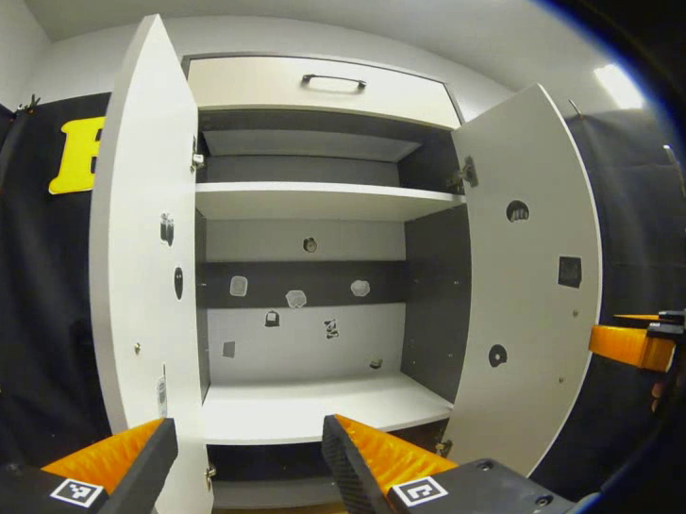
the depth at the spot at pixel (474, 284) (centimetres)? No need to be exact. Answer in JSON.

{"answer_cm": 51}

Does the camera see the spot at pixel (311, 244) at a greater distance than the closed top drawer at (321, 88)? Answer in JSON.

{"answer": true}

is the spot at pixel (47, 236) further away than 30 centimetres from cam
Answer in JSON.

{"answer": true}

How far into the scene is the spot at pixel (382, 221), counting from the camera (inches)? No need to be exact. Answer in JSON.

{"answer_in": 31}

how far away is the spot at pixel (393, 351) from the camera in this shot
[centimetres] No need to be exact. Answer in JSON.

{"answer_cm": 80}

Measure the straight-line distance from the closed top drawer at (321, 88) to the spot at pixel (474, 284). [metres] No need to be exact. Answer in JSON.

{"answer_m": 0.47}

